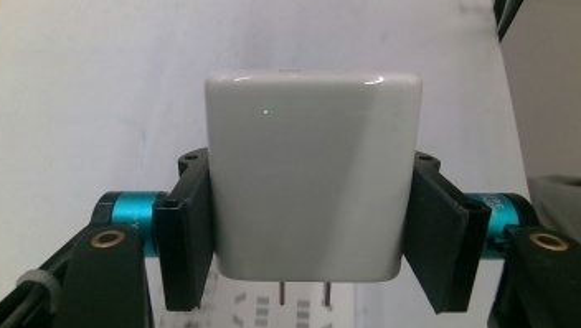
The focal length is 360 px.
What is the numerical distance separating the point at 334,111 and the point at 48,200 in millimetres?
297

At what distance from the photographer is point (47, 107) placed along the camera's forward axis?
0.318 metres

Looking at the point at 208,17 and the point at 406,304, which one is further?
the point at 208,17

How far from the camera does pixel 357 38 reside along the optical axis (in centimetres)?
33.6

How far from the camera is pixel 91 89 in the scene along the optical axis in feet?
1.062

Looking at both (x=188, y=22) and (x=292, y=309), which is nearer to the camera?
(x=292, y=309)

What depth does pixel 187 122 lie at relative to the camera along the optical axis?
30.7 cm

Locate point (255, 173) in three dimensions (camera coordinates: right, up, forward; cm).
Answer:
(-0.8, -0.2, 7.8)

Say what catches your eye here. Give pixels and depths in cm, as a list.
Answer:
- white charger plug (311,178): 7.7 cm

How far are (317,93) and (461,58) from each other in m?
0.298

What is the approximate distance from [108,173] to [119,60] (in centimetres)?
11.8

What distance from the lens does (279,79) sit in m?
0.074

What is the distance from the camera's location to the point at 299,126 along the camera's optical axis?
0.076m

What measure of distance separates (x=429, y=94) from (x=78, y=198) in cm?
30.5

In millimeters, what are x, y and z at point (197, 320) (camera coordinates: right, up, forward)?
(-66, -110, 245)

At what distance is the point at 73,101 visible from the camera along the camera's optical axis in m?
0.320

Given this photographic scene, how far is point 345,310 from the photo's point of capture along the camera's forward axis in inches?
8.69

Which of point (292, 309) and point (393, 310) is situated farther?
point (393, 310)
